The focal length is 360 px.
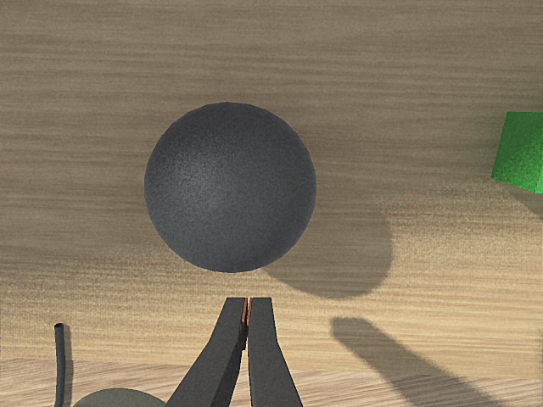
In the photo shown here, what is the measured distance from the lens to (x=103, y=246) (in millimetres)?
187

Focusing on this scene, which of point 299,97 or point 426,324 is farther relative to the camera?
point 426,324

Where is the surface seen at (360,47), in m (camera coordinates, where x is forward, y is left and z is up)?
(0.158, -0.039, 0.069)

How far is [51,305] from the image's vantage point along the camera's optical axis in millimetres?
197

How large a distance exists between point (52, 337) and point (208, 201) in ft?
0.52

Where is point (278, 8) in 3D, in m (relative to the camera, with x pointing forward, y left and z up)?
(0.155, -0.003, 0.085)

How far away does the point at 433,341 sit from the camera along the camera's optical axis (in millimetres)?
197

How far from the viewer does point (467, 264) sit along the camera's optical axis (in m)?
0.18

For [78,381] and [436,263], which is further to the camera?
[78,381]

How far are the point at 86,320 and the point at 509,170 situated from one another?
22.7cm

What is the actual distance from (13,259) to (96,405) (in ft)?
0.31

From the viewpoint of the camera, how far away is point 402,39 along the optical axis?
157 millimetres

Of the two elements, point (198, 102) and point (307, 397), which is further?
point (307, 397)

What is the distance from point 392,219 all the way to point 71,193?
162mm

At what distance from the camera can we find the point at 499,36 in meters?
0.16

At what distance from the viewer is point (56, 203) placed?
0.18 m

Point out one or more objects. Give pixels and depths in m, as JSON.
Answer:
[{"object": "ball", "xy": [230, 187], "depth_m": 0.109}]

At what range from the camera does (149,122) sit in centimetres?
16.9
